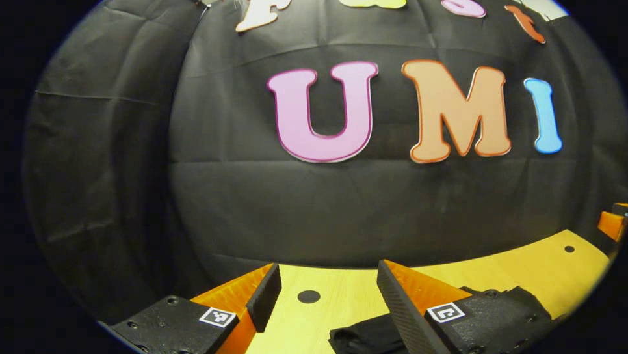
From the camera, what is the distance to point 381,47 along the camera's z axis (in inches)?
16.69

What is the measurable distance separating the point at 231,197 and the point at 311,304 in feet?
1.320

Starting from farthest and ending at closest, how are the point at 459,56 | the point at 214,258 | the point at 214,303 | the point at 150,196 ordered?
1. the point at 214,258
2. the point at 150,196
3. the point at 459,56
4. the point at 214,303

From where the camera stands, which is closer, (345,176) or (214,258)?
(345,176)

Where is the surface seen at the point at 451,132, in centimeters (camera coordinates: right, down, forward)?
(32.9, -11.9, 40.4)

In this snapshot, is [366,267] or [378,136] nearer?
[378,136]

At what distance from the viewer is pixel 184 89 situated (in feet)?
2.004

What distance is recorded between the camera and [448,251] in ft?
1.523

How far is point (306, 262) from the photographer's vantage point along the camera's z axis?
0.567 m

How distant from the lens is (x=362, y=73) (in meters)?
0.445

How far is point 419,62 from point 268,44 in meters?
0.459

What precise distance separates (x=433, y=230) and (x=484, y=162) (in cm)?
24.6

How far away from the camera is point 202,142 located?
0.601 meters

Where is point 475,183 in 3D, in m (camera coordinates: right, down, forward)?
(0.415, 0.025, 0.413)

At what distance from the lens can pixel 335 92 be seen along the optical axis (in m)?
0.480

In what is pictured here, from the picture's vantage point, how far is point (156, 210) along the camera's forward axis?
55.0 cm

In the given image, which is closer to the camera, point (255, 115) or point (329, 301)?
point (329, 301)

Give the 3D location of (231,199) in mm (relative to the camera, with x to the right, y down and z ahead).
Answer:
(-249, 78, 585)

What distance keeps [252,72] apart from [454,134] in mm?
606

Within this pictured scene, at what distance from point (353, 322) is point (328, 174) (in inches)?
15.36

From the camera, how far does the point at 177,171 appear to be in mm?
625

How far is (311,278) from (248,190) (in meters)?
0.324

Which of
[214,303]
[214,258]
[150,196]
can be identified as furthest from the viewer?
[214,258]
